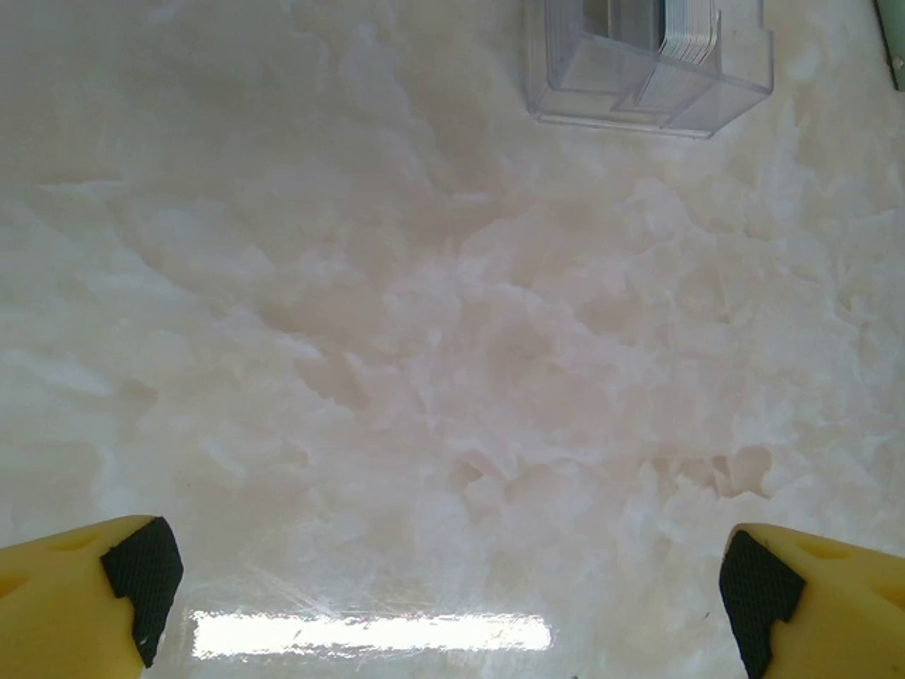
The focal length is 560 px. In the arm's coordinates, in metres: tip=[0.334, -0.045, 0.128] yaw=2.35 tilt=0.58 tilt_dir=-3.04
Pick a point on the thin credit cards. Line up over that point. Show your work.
Thin credit cards: at (690, 31)
Going straight down, the gripper lands at: (324, 434)
Gap right in the picture ≈ 0.098 m
Gap up in the picture ≈ 0.131 m
Picture right, in the arm's axes = (cos(yaw), sin(yaw)) = (cos(2.35), sin(2.35)) = (-0.703, 0.711)
Picture up, in the arm's axes = (-sin(yaw), cos(yaw)) = (-0.711, -0.703)
Move = gap right × picture right + gap up × picture up = 0.098 × (-0.703, 0.711) + 0.131 × (-0.711, -0.703) = (-0.162, -0.022) m
New position = tip + move = (0.334, -0.045) + (-0.162, -0.022) = (0.172, -0.067) m
Distance to move = √((-0.162)² + (-0.022)²) = 0.163 m
Lined up before moving (within 0.02 m)? 0.163 ≥ 0.02, so no
